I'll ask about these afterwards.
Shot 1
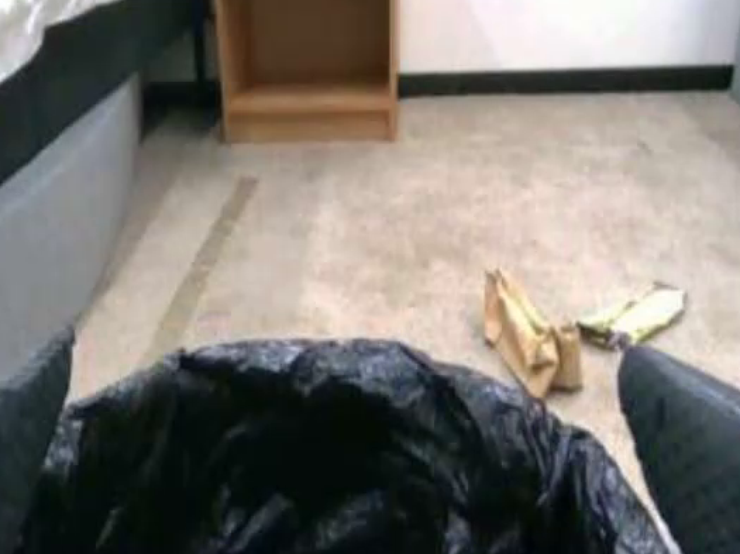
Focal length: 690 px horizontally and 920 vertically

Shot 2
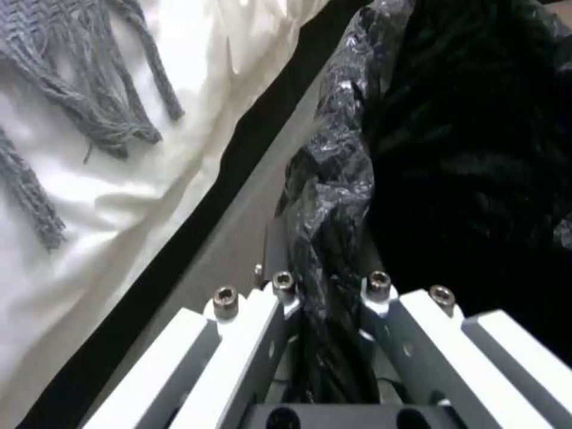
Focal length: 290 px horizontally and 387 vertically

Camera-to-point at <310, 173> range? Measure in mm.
107
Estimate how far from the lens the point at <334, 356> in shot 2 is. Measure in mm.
89
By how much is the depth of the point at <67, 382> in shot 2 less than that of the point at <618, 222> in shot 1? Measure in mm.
971
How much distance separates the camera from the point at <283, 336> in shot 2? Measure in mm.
88
